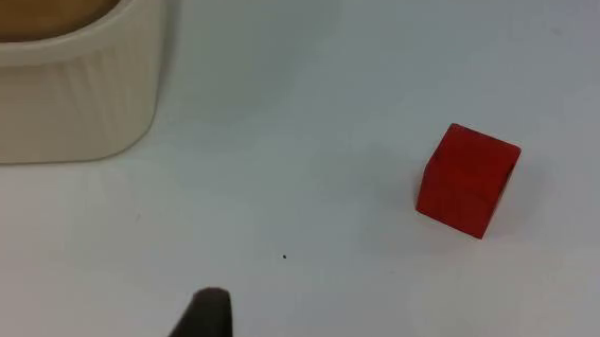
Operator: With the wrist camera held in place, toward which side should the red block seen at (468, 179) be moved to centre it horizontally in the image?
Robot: left
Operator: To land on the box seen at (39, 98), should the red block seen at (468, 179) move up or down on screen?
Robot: up
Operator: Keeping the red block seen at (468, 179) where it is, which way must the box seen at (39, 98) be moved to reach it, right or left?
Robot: right
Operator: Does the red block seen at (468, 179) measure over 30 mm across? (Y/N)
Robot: Y
